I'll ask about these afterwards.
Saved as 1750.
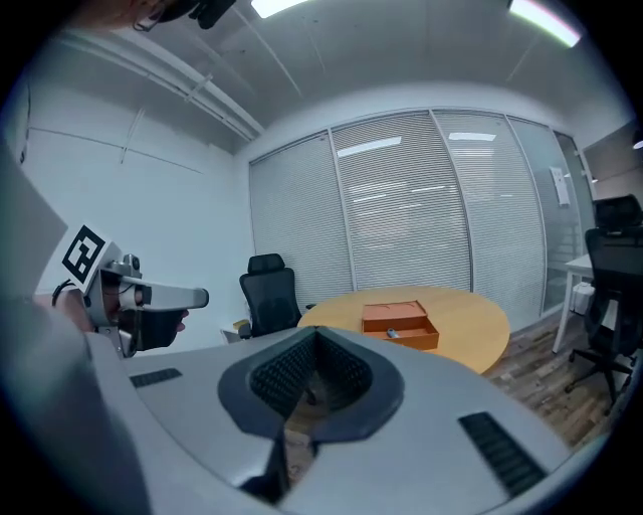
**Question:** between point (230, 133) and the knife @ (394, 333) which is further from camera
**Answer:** Point (230, 133).

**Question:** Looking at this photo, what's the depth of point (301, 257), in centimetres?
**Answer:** 151 cm.

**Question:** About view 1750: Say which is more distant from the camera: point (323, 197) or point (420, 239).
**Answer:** Point (323, 197).

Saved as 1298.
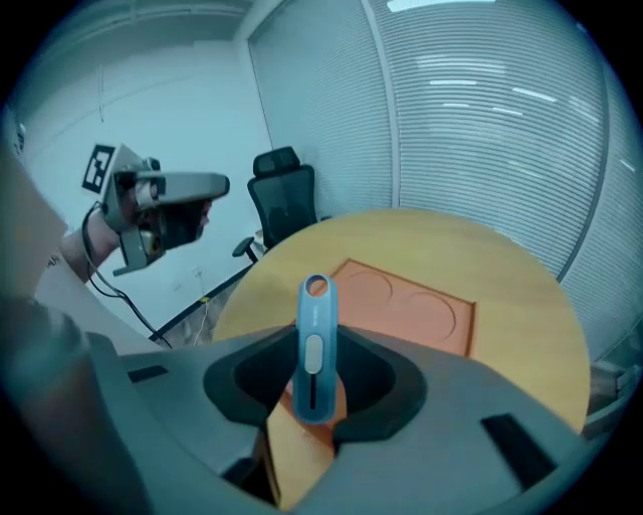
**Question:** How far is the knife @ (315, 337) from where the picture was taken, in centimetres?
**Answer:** 10 cm.

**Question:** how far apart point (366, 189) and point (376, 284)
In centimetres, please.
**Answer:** 82 cm.

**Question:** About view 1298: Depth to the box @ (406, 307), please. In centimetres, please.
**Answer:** 20 cm.

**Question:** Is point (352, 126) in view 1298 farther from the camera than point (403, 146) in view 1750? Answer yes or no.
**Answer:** No.

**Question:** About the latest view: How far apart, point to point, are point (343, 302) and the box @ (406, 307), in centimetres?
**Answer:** 9 cm.

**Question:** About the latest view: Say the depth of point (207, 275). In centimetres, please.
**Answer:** 135 cm.

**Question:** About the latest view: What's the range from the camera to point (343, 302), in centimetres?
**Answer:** 23 cm.

